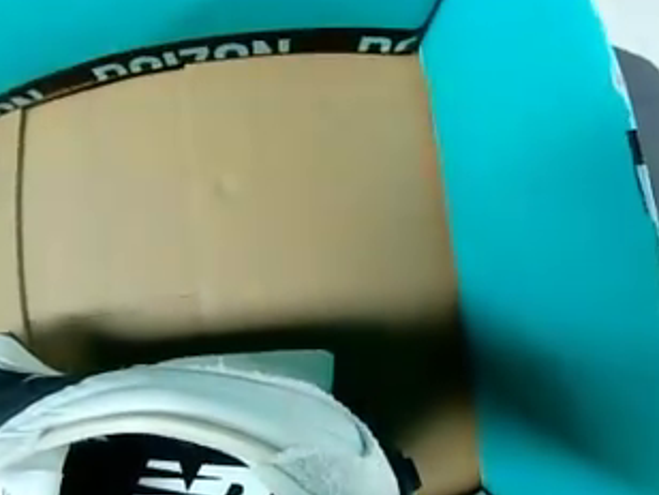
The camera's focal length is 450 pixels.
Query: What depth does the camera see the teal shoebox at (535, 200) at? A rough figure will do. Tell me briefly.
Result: Approximately 6 inches.
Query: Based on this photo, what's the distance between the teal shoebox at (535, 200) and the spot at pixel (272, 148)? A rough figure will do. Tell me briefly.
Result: Approximately 6 inches.
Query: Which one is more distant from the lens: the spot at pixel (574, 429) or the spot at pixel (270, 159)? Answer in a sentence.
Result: The spot at pixel (270, 159) sits farther back.
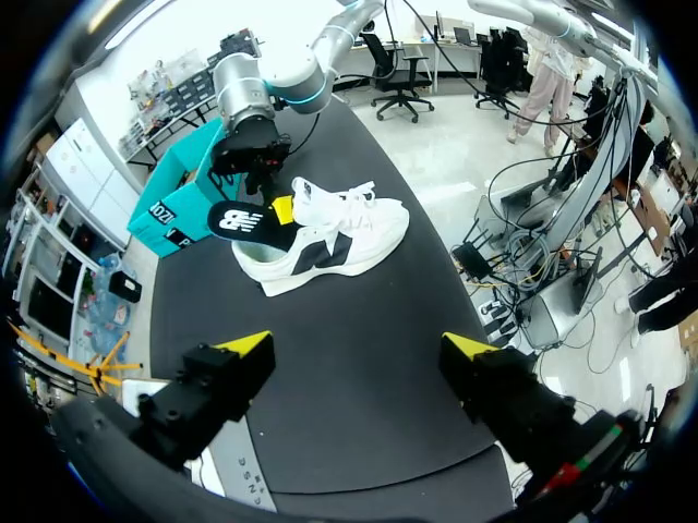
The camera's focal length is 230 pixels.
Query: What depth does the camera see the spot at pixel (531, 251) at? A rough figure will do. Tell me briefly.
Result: Approximately 34 inches.
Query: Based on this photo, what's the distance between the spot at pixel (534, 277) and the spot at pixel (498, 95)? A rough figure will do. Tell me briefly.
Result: Approximately 95 inches.
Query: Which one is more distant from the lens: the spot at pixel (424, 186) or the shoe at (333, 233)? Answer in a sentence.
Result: The spot at pixel (424, 186) sits farther back.
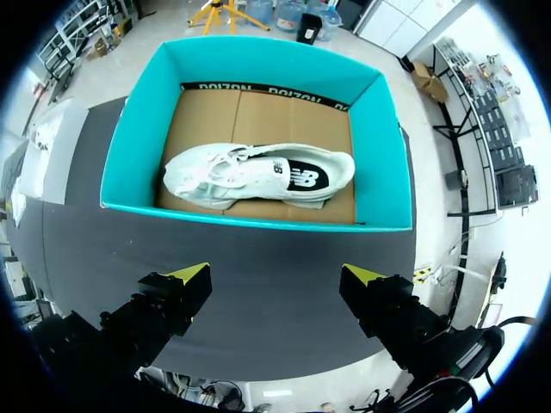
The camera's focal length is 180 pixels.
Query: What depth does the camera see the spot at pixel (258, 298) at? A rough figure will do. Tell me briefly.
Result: Approximately 12 inches.
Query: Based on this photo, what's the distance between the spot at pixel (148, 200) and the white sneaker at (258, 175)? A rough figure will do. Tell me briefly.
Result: Approximately 8 inches.
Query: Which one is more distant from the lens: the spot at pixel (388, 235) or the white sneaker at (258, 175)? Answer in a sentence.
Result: The spot at pixel (388, 235) sits farther back.
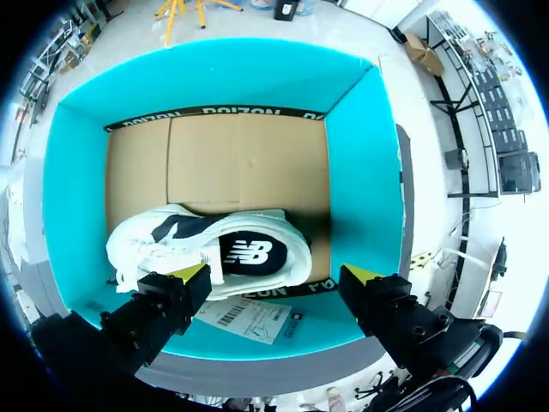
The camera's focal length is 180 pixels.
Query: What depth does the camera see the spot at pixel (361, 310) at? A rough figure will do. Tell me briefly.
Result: Approximately 3 inches.
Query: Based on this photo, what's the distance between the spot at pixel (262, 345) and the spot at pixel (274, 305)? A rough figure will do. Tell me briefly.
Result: Approximately 3 inches.
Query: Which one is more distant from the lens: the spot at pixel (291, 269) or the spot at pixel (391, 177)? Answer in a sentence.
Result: The spot at pixel (291, 269) sits farther back.
